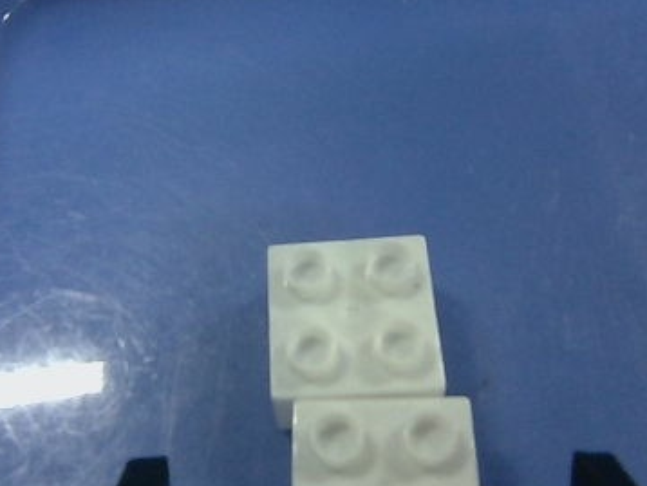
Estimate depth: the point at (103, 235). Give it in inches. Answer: About 7.7 in.
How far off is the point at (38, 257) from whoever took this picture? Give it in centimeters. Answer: Roughly 19.4 cm.
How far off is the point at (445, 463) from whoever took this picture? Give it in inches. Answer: It's about 5.9 in away.
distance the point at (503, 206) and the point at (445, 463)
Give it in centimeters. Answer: Around 7.0 cm, point to point.
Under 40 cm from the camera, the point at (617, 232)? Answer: yes
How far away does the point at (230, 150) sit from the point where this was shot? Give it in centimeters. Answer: That's 20.6 cm.
